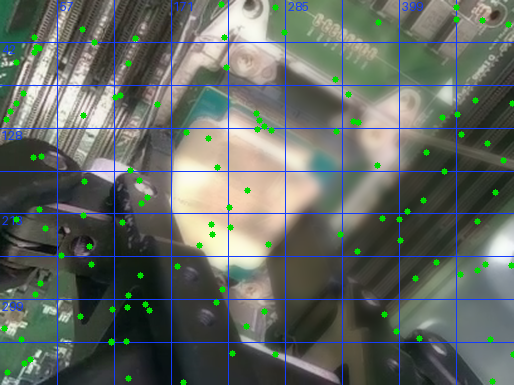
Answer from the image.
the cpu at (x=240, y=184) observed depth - 5.6 in
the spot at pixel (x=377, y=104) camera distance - 6.3 in
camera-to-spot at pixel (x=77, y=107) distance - 5.7 in
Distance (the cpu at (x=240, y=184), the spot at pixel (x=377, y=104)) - 2.0 in
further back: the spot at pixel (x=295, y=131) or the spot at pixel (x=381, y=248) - the spot at pixel (x=381, y=248)
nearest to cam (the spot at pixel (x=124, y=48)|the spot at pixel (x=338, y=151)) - the spot at pixel (x=124, y=48)
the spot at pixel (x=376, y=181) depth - 6.8 in
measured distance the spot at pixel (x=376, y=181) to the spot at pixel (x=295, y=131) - 1.4 in
